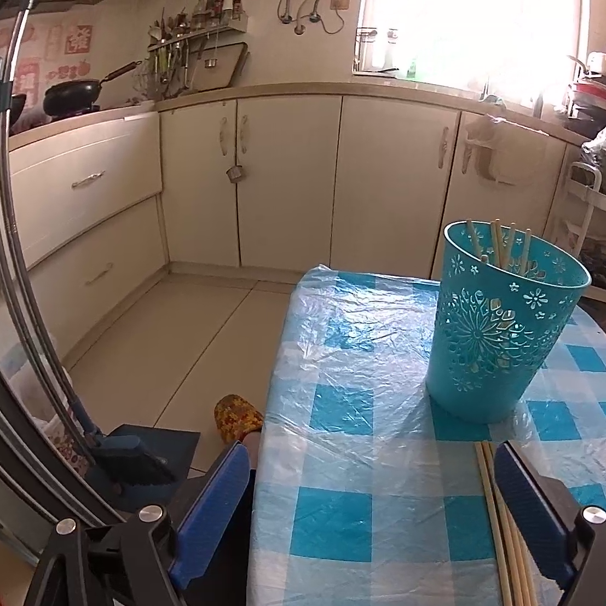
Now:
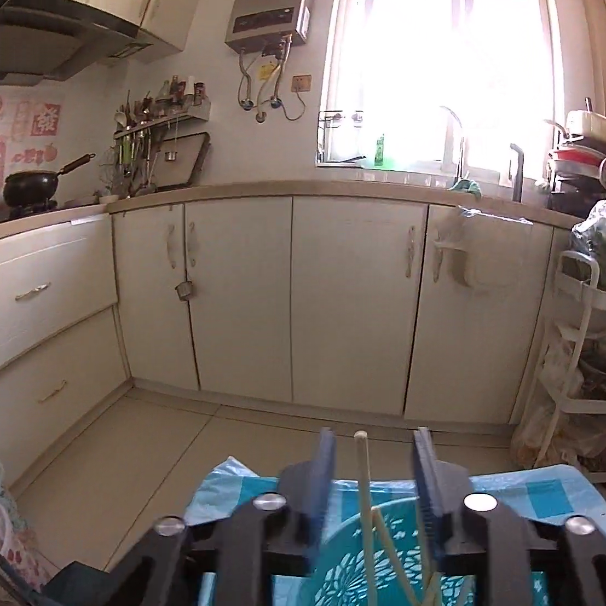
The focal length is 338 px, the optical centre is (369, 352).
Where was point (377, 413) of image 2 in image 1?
hidden
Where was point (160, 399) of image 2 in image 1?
[199, 279]
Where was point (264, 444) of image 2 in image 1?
hidden
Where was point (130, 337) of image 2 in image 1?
[172, 223]
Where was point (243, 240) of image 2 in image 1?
[294, 129]
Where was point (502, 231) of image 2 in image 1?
[523, 137]
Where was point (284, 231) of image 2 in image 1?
[333, 123]
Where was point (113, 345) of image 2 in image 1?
[155, 231]
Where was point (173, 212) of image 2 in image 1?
[226, 107]
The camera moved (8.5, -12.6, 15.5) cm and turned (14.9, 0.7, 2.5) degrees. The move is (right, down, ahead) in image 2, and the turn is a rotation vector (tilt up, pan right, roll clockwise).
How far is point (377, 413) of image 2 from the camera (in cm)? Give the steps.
Match in image 1: hidden, so can't triangulate
Depth ~ 109.3 cm
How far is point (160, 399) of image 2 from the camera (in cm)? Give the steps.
Match in image 1: (199, 279)
Lens distortion: too large to triangulate
Depth ~ 113.7 cm
